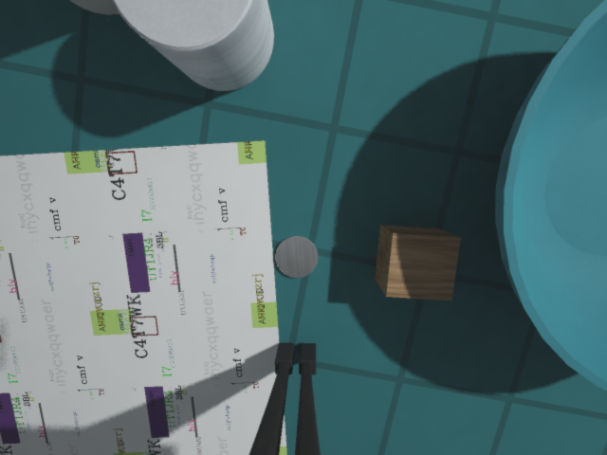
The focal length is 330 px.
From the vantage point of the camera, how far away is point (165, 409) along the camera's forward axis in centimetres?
17.6

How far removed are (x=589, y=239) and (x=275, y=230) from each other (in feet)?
0.49

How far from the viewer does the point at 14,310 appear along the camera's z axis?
0.550ft

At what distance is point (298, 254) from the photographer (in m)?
0.16

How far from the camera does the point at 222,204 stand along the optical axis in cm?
15.8

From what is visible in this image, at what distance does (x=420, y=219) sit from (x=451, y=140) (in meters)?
0.04

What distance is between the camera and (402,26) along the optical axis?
0.14m

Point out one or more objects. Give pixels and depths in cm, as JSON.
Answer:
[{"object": "cylinder", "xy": [207, 37], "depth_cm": 10.0}, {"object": "coin", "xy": [296, 256], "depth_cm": 16.0}, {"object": "block", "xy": [416, 263], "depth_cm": 13.7}]

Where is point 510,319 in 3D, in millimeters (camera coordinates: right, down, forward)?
(105, 47, 166)

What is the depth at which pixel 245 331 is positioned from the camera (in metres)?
0.17

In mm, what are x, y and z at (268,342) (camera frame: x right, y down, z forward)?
(-18, 60, 169)

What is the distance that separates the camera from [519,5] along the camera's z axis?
143mm

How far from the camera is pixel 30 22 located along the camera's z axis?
14.7 centimetres
